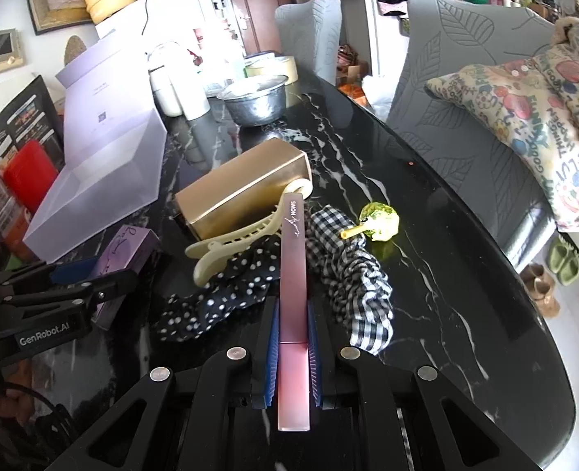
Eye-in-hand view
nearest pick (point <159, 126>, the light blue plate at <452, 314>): Not found
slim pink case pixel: <293, 298>
